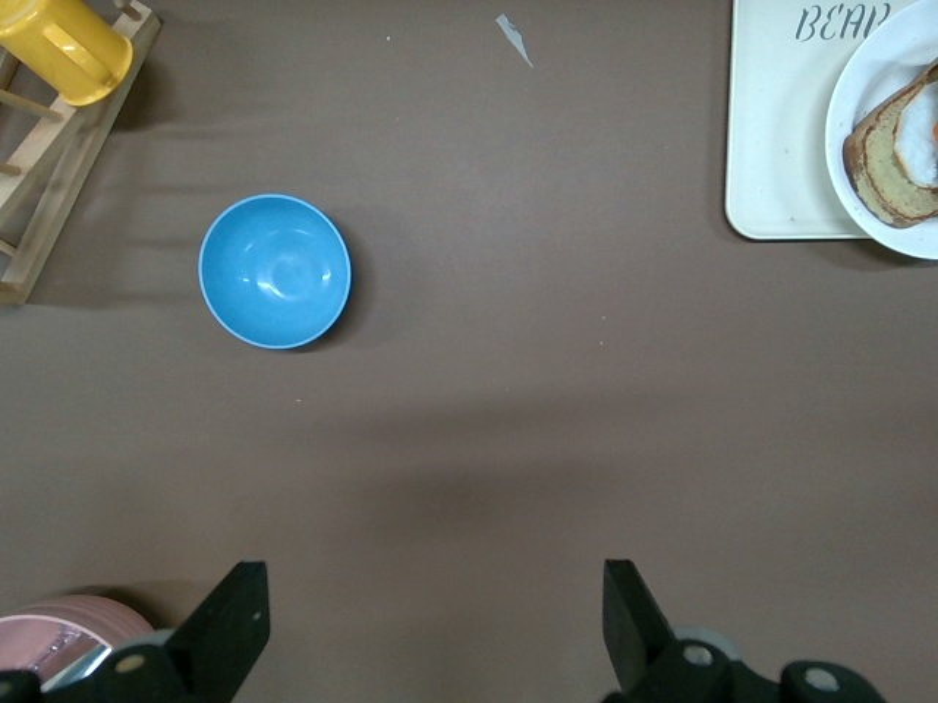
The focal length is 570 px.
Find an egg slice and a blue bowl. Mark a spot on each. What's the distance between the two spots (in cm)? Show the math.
Egg slice: pixel (916, 132), depth ≈ 49.2 cm
Blue bowl: pixel (274, 267), depth ≈ 53.7 cm
Gap across the image ≈ 58.6 cm
Depth gap = 53.7 - 49.2 = 4.5 cm
Total distance = √(gap across the image² + depth gap²) = √(58.6² + 4.5²) = 58.8 cm
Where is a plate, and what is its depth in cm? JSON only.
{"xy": [887, 62], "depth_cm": 50.9}
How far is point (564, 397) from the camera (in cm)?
56.0
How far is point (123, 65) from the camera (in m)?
0.466
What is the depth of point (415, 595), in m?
0.587
